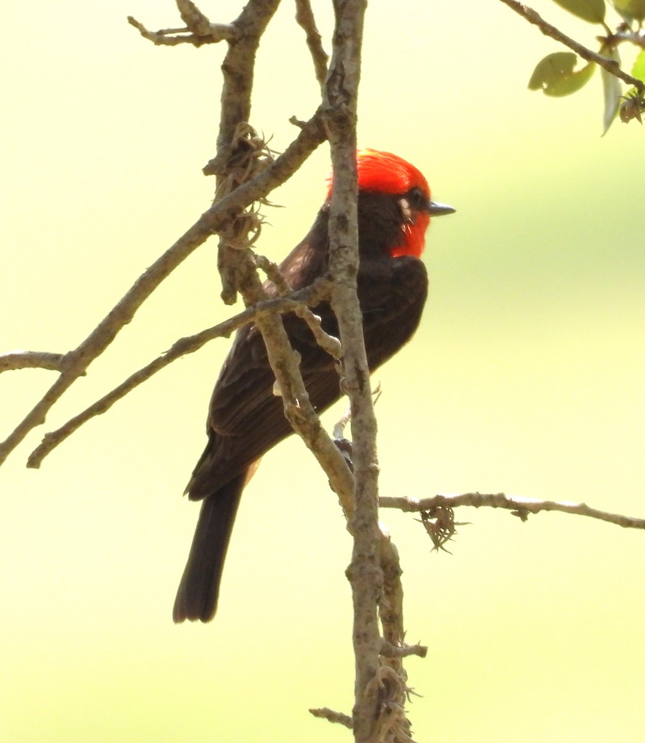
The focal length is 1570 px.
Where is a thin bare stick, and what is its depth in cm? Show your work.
Location: (174, 355)
Edges: (26, 464), (323, 279)
Span in pixels = sqrt((323 - 26)^2 + (464 - 279)^2) = 350 px
True span ≈ 8.0 cm
Depth = focal length * true span / span in pixels = 1570 * 8.0 / 350 = 35.9 cm
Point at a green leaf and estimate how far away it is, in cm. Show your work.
Location: (610, 90)
Edges: (603, 136), (611, 48)
Span in pixels = sqrt((611 - 603)^2 + (136 - 48)^2) = 88 px
True span ≈ 2.4 cm
Depth = focal length * true span / span in pixels = 1570 * 2.4 / 88 = 42.8 cm
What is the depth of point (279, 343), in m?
0.395
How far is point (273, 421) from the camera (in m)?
0.571
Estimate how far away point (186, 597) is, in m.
0.586
